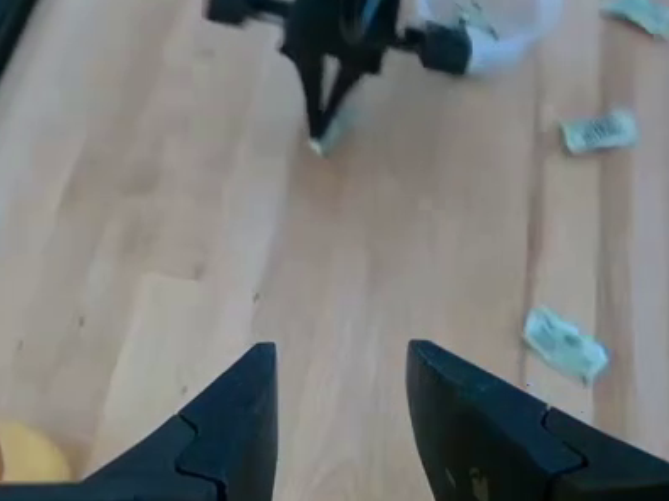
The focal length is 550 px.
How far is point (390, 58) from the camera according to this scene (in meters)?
0.483

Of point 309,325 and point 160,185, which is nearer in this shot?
point 309,325

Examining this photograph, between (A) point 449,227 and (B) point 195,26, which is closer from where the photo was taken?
(A) point 449,227

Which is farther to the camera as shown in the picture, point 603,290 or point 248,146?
point 248,146

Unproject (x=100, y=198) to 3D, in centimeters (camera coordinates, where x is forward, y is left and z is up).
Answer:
(44.3, 19.5, 4.3)

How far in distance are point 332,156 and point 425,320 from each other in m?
0.152

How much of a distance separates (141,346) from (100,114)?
21.9cm

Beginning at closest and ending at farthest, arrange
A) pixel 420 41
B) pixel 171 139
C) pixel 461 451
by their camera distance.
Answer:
pixel 461 451
pixel 420 41
pixel 171 139

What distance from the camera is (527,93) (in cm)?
46.3

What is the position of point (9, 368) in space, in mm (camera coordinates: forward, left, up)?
(395, 248, -90)

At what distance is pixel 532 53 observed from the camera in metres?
0.478

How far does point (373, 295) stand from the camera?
0.400 m

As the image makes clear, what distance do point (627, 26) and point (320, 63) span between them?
0.934 ft

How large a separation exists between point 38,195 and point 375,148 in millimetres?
287

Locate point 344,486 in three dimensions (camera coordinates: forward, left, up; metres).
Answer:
(0.354, -0.006, -0.154)

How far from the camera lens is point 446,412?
0.087 meters

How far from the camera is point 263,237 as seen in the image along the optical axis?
42.2 cm

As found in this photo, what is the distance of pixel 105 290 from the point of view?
16.29 inches

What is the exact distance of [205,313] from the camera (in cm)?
40.2

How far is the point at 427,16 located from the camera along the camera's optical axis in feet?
1.448

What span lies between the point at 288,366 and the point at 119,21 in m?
0.375

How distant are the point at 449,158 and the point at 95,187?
291mm

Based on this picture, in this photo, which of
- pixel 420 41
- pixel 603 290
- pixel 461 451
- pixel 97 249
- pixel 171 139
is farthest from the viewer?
pixel 171 139
